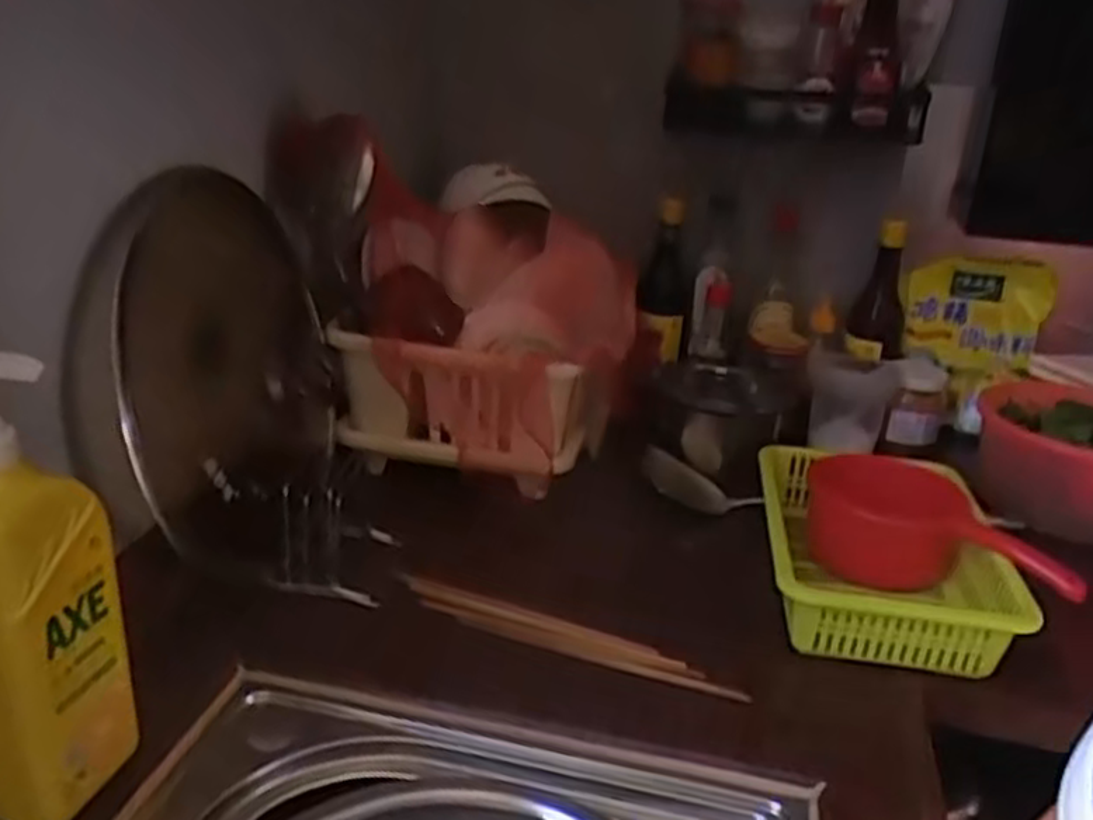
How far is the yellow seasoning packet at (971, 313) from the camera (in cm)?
115.4
